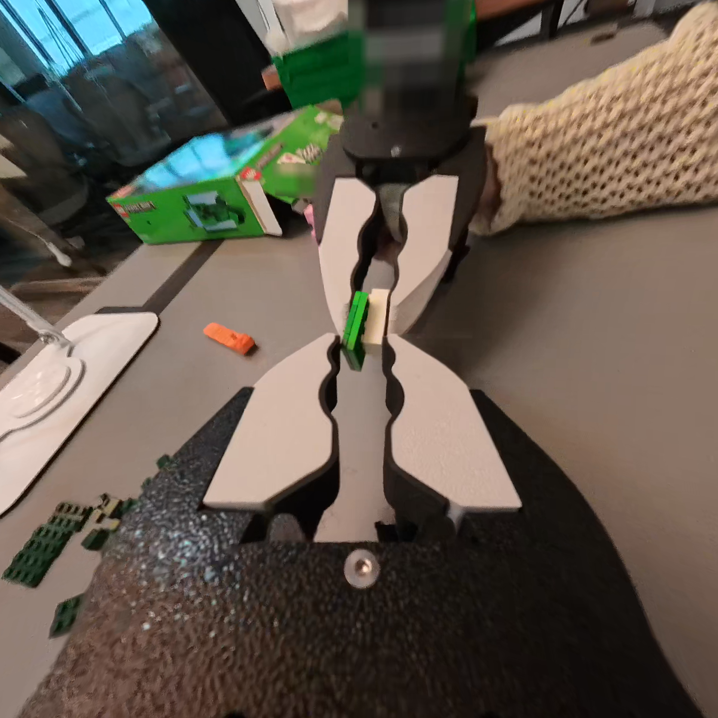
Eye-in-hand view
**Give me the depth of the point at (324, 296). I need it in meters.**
About 0.290 meters.

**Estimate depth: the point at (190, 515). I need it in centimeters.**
That's 6.0 centimeters.

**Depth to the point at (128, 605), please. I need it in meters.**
It's roughly 0.048 meters from the lens.

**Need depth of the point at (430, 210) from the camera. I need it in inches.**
The depth is 6.1 inches.

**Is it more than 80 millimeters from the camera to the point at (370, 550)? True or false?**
false

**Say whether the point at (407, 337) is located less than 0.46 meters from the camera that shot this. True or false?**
true

